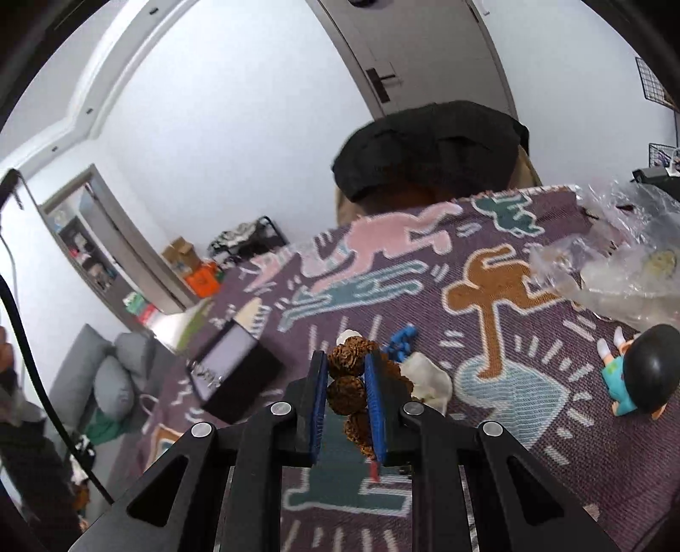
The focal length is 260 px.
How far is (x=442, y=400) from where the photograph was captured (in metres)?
0.20

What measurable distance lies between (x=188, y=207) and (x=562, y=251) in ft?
8.30

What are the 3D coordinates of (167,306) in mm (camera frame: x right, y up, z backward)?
(-2243, -182, -2774)

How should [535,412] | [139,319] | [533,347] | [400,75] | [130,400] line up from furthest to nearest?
[139,319] → [400,75] → [130,400] → [533,347] → [535,412]

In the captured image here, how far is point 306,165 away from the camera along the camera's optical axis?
63.84 inches

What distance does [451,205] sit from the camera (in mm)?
402

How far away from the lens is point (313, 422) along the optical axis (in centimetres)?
7.7

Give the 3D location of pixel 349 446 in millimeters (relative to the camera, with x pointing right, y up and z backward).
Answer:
(6, -148, -221)

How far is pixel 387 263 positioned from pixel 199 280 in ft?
8.44

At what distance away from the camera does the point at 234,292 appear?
22.32 inches

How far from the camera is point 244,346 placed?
339mm

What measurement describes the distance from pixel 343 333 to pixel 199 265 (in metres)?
2.58

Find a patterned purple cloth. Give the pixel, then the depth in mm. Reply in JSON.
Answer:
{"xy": [531, 382], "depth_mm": 181}

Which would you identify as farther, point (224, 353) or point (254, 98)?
point (254, 98)

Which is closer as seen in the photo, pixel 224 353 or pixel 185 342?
pixel 224 353

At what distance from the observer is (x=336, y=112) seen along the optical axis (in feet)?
4.36

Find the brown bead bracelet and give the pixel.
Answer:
(347, 393)

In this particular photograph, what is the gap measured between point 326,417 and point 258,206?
194.8 cm

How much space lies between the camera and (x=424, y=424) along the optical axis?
7.2cm
